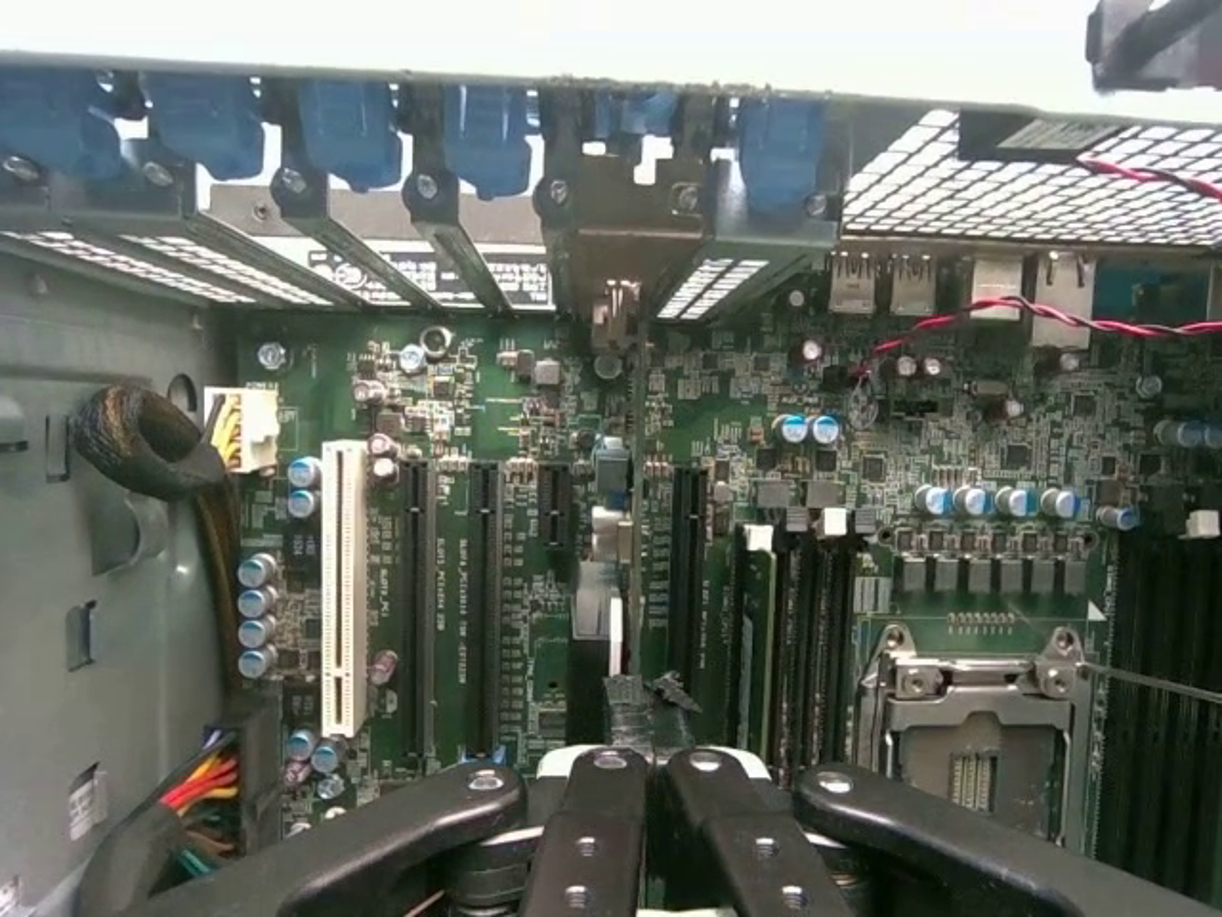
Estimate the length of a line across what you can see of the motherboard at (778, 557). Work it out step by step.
Actual size ≈ 27.2 cm
Edges: (244, 546), (1115, 565)
Apparent size = sqrt((1115 - 244)^2 + (565 - 546)^2) = 871 px
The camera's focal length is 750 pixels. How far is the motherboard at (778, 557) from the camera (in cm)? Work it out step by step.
Depth = focal length * actual size / apparent size = 750 * 27.2 / 871 = 23.4 cm
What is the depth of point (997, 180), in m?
0.147
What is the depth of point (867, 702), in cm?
23.5
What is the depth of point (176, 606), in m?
0.206
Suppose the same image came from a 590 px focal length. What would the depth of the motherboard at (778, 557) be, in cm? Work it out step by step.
Depth = focal length * actual size / apparent size = 590 * 27.2 / 871 = 18.4 cm
